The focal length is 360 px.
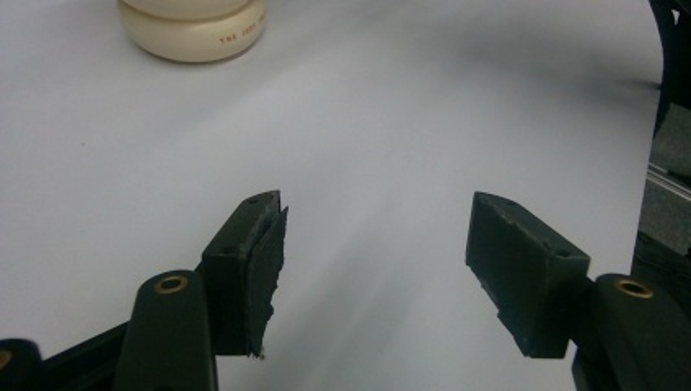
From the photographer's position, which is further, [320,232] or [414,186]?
[414,186]

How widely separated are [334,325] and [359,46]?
22.4 cm

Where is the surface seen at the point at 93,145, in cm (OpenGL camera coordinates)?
(-14.9, 3.0, -20.8)

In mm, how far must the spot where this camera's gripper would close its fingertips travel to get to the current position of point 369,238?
87

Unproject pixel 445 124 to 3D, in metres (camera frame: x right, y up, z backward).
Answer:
(0.072, 0.052, -0.256)

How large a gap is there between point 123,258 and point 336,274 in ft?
0.350

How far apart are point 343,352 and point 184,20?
0.222 meters

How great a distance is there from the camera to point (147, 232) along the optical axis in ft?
0.602

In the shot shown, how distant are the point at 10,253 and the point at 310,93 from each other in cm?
19.0

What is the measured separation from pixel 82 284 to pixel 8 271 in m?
0.034

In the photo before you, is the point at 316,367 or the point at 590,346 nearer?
the point at 590,346

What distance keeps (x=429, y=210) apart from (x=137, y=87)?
20.9cm

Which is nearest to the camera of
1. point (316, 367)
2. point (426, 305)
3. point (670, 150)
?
point (316, 367)

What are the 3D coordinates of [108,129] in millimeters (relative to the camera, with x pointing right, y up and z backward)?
(-145, 41, -215)

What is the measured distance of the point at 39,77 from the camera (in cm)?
23.0

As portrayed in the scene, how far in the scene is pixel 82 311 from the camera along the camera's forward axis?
0.159 m

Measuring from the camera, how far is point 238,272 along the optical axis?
2.71 inches

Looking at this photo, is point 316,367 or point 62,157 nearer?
point 316,367

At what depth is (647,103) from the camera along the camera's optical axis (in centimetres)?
30.4

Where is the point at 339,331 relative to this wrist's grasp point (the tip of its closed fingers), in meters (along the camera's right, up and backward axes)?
(-0.012, -0.058, -0.056)

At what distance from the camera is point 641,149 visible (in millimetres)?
271

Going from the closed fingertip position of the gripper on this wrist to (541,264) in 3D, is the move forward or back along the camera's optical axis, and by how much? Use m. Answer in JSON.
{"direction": "back", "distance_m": 0.042}

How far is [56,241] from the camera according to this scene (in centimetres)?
17.5

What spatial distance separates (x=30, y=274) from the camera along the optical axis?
0.165 m

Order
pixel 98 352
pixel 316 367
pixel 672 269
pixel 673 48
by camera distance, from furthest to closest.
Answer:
pixel 672 269 > pixel 673 48 > pixel 316 367 > pixel 98 352

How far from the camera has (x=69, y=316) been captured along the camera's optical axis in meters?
0.157

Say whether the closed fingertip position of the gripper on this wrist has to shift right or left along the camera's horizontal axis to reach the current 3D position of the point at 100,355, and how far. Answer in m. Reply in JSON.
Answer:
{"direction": "left", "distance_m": 0.052}
